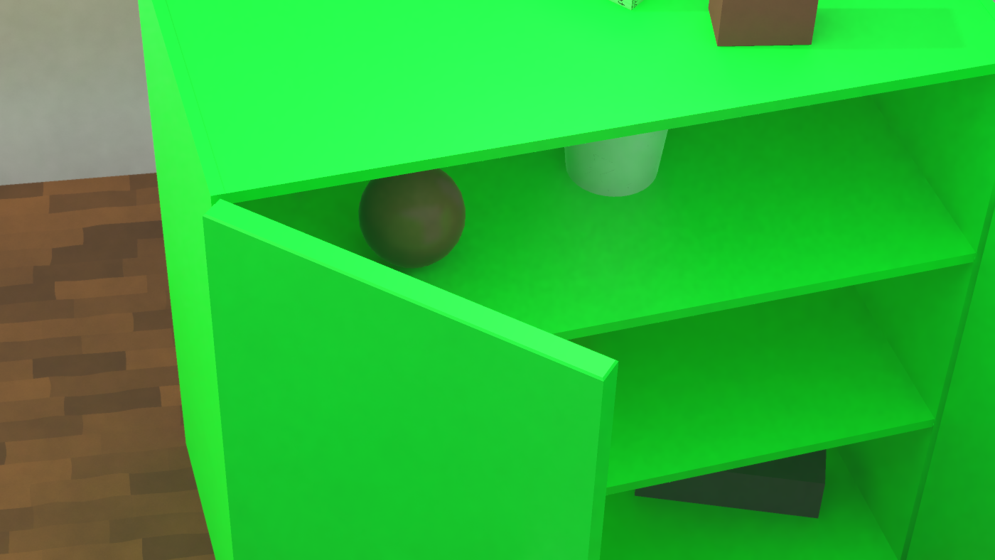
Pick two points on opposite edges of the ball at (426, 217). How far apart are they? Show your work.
Physical span: about 5.5 cm
Endpoints: (361, 229), (465, 211)
Apparent span = sqrt((465 - 361)^2 + (229 - 211)^2) = 106 px
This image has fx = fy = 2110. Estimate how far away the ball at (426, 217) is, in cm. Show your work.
Depth = focal length * physical span / apparent span = 2110 * 5.5 / 106 = 109.5 cm
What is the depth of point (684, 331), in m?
1.289
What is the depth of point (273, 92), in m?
1.024
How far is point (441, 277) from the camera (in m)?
1.125
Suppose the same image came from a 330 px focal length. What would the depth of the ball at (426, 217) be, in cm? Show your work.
Depth = focal length * physical span / apparent span = 330 * 5.5 / 106 = 17.1 cm
